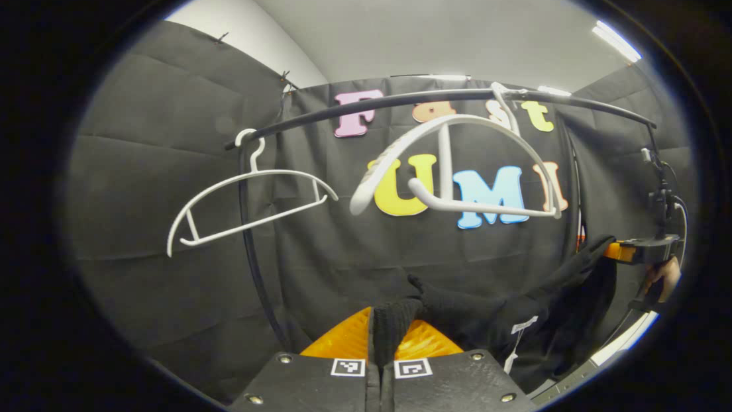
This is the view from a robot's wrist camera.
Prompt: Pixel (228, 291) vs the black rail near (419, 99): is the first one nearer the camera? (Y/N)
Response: N

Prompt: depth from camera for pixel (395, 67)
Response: 221.0 centimetres

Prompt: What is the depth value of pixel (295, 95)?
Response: 119.7 centimetres

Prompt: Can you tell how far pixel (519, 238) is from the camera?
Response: 85.0 centimetres

